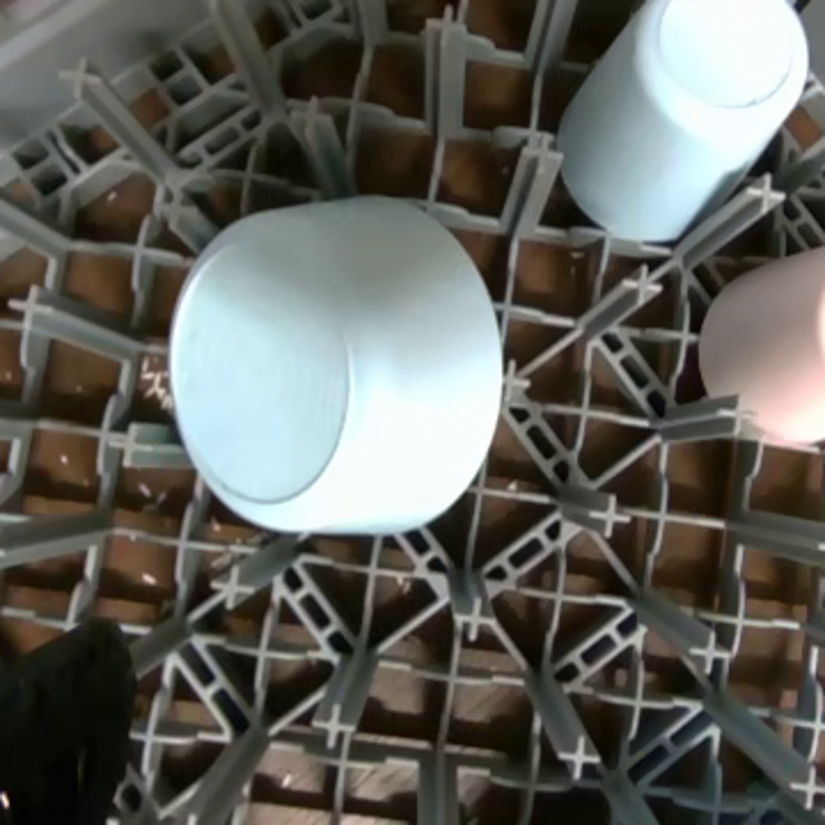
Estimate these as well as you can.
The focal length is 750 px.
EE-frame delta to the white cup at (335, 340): 42mm left, 3mm up, 124mm forward
